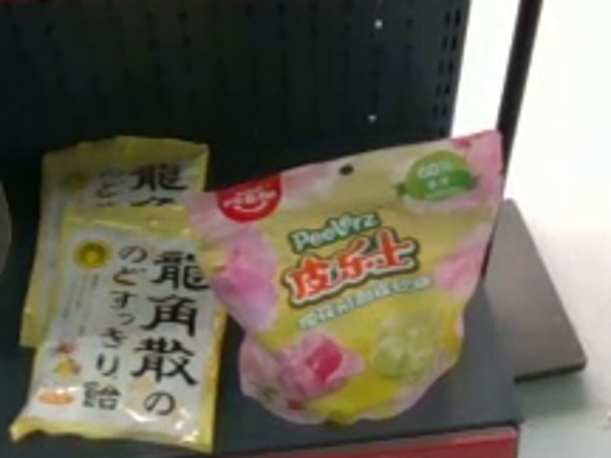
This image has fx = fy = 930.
### So how far away from us is the spot at x=72, y=185 in this picture in inches? Tell me briefly.
I'd say 28.9 inches.

### Tell me: the spot at x=601, y=380 or the spot at x=38, y=213, which is nearer the camera? Tell me briefly.
It looks like the spot at x=38, y=213 is nearer.

### Depth difference? the spot at x=335, y=134 vs. the spot at x=128, y=368. Use inches. Tell me briefly.
It's 7.4 inches deeper.

### Now determine: the spot at x=479, y=445 or the spot at x=247, y=139, which is farther from the camera? Tell me briefly.
The spot at x=247, y=139, it's more distant.

### The spot at x=335, y=134 to the spot at x=38, y=213, how far in inches? Tell me briefly.
Approximately 10.2 inches.

### how far away is the spot at x=72, y=185 from the spot at x=601, y=380
Use inches. Tell me briefly.
Around 31.1 inches.

